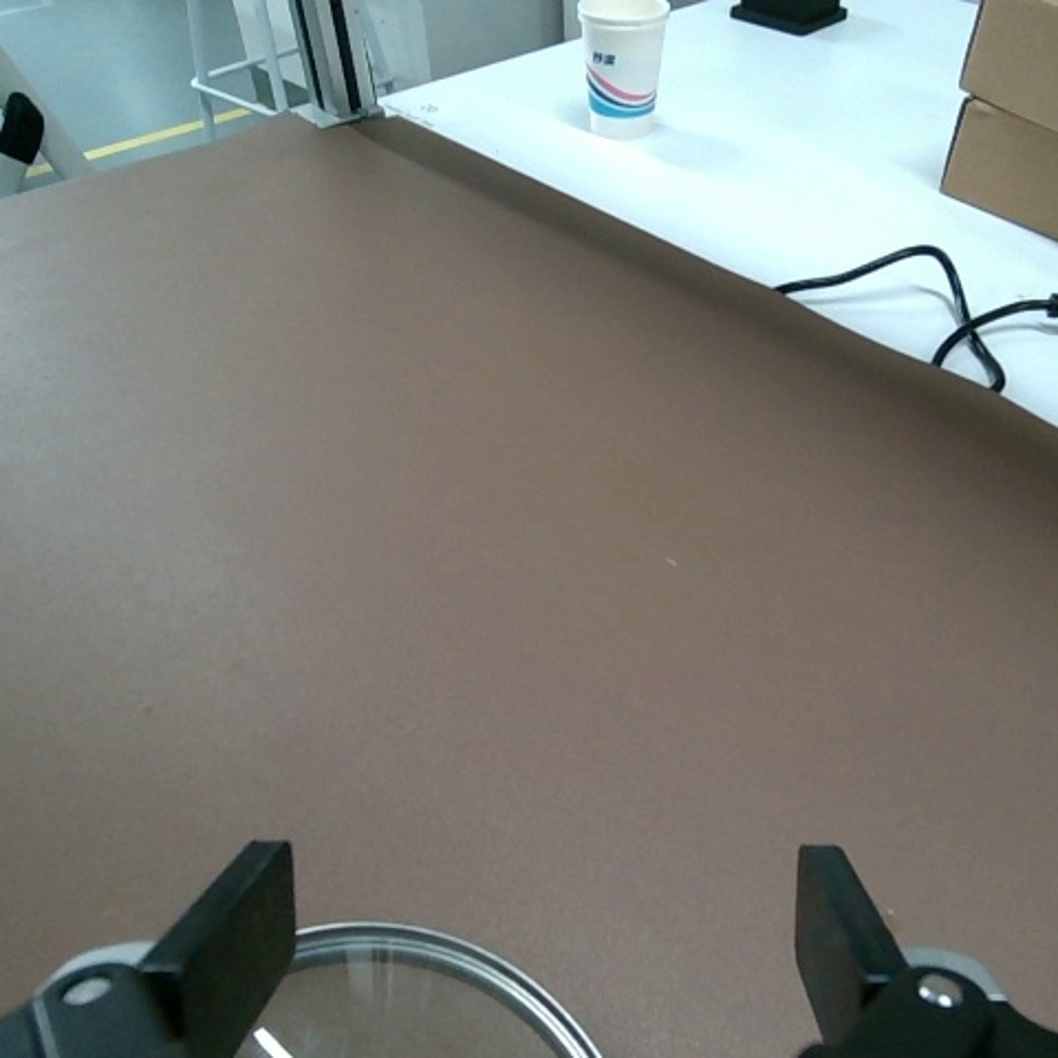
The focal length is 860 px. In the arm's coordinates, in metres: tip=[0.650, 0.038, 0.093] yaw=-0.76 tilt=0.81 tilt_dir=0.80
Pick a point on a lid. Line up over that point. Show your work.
Lid: pixel (378, 990)
Where the gripper would land: (567, 1002)
Gap right in the picture ≈ -0.056 m
Gap up in the picture ≈ 0.004 m
Picture right, in the arm's axes = (cos(yaw), sin(yaw)) = (cos(-0.76), sin(-0.76)) = (0.725, -0.689)
Picture up, in the arm's axes = (-sin(yaw), cos(yaw)) = (0.689, 0.725)
Move = gap right × picture right + gap up × picture up = -0.056 × (0.725, -0.689) + 0.004 × (0.689, 0.725) = (-0.038, 0.041) m
Target = tip + move = (0.650, 0.038) + (-0.038, 0.041) = (0.612, 0.079) m
Distance to move = √((-0.038)² + 0.041²) = 0.056 m
Lined up before moving (within 0.02 m)? 0.056 ≥ 0.02, so no
